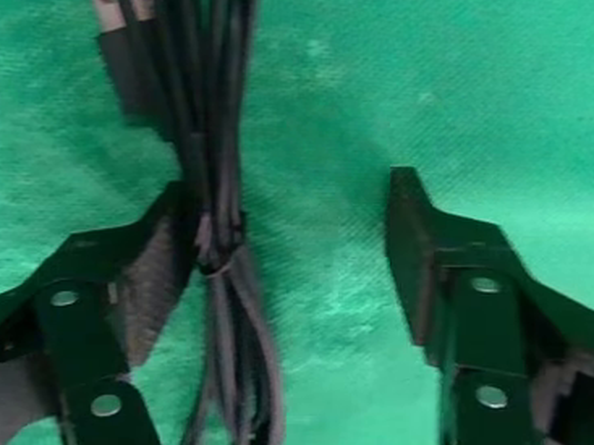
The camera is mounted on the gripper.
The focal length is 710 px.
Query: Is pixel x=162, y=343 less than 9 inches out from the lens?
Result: Yes
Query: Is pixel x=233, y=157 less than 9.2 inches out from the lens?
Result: Yes
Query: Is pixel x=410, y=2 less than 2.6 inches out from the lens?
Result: No
